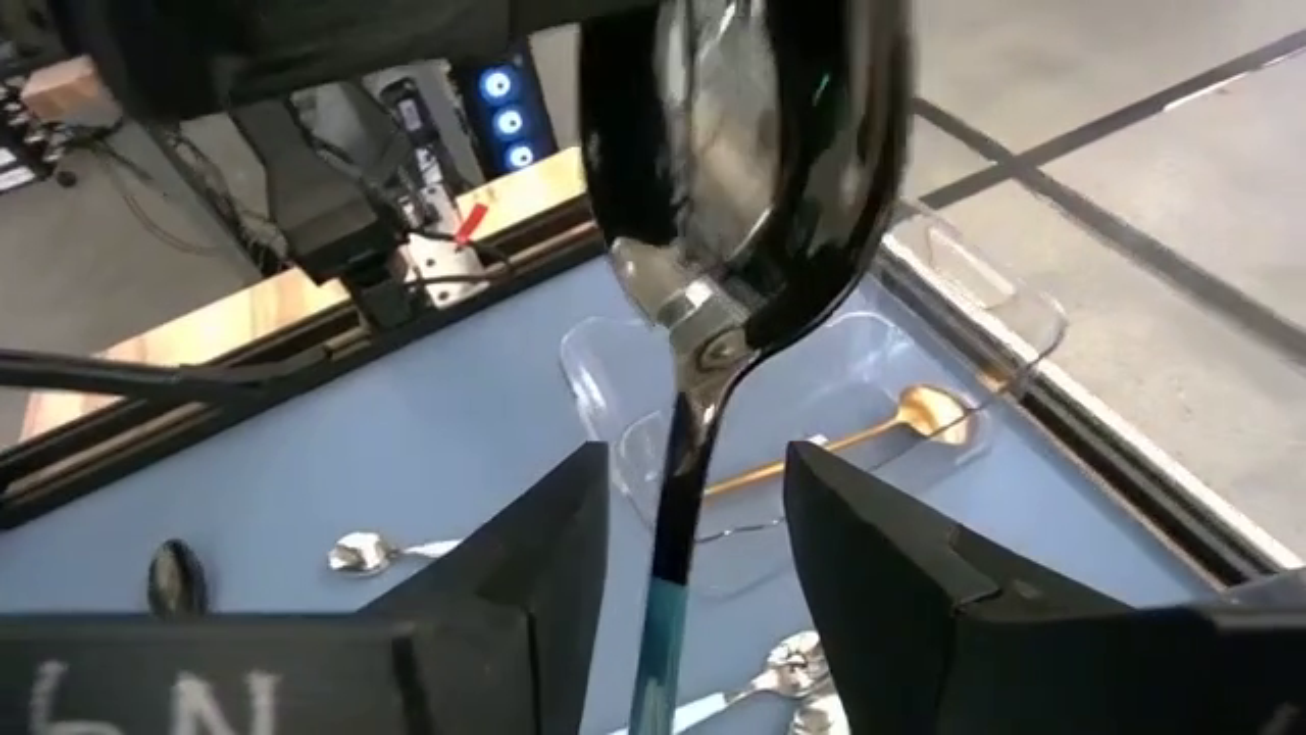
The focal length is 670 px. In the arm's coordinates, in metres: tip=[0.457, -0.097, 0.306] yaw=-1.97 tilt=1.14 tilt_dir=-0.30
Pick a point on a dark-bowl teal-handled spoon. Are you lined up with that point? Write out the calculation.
Dark-bowl teal-handled spoon: at (745, 186)
Spot straight below the gripper: (713, 475)
Error right in the image ≈ 0.011 m
Error up in the image ≈ 0.013 m
Image right, in the arm's axes = (cos(yaw), sin(yaw)) = (cos(-1.97), sin(-1.97)) = (-0.389, -0.921)
Image up, in the arm's axes = (-sin(yaw), cos(yaw)) = (0.921, -0.389)
Move = error right × image right + error up × image up = 0.011 × (-0.389, -0.921) + 0.013 × (0.921, -0.389) = (0.008, -0.015) m
Goal = tip + move = (0.457, -0.097) + (0.008, -0.015) = (0.465, -0.112) m
Distance to move = √(0.008² + (-0.015)²) = 0.017 m
Lined up (within 0.02 m)? 0.017 < 0.02, so yes
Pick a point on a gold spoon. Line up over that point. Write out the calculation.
Gold spoon: at (935, 415)
Spot straight below the gripper: (713, 475)
Error right in the image ≈ 0.121 m
Error up in the image ≈ 0.214 m
Image right, in the arm's axes = (cos(yaw), sin(yaw)) = (cos(-1.97), sin(-1.97)) = (-0.389, -0.921)
Image up, in the arm's axes = (-sin(yaw), cos(yaw)) = (0.921, -0.389)
Move = error right × image right + error up × image up = 0.121 × (-0.389, -0.921) + 0.214 × (0.921, -0.389) = (0.150, -0.195) m
Goal = tip + move = (0.457, -0.097) + (0.150, -0.195) = (0.607, -0.292) m
Distance to move = √(0.150² + (-0.195)²) = 0.246 m
Already lined up (within 0.02 m)? 0.246 ≥ 0.02, so no
